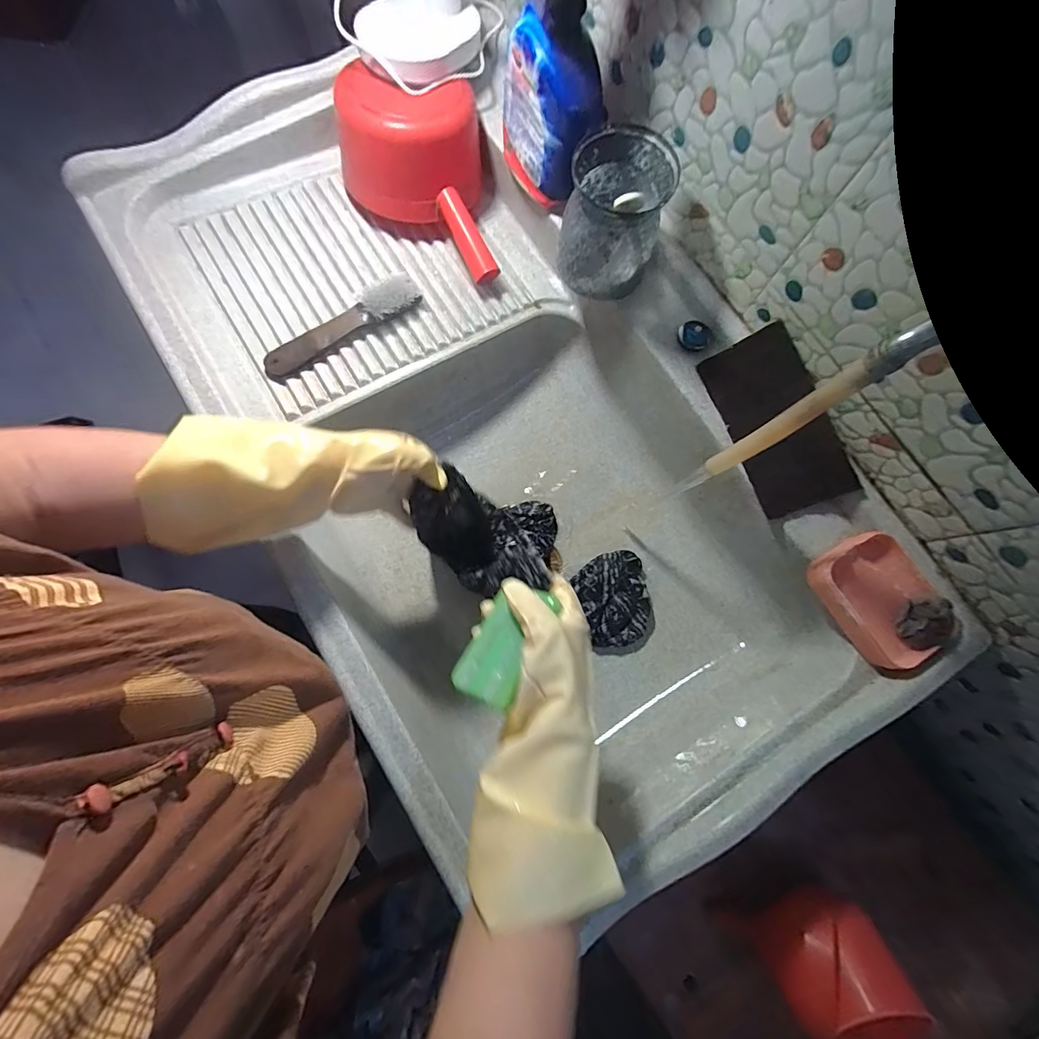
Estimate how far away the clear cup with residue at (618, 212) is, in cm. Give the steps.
Edge pixels: (633, 124), (602, 300)
Real size parallel to the image plane: about 18.6 cm
Apparent size = sqrt((633 - 602)^2 + (300 - 124)^2) = 179 px
Focal length: about 460 px
Distance from the camera = focal length * real size / apparent size = 460 * 18.6 / 179 = 47.8 cm
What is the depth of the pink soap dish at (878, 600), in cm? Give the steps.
Edge pixels: (836, 545), (927, 661)
Real size parallel to the image plane: about 14.8 cm
Apparent size = sqrt((927 - 836)^2 + (661 - 545)^2) = 147 px
Distance from the camera = focal length * real size / apparent size = 460 * 14.8 / 147 = 46.3 cm
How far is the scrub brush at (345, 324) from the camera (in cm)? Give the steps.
Edge pixels: (264, 372), (416, 285)
Real size parallel to the image plane: about 21.5 cm
Apparent size = sqrt((416 - 264)^2 + (372 - 285)^2) = 175 px
Distance from the camera = focal length * real size / apparent size = 460 * 21.5 / 175 = 56.5 cm
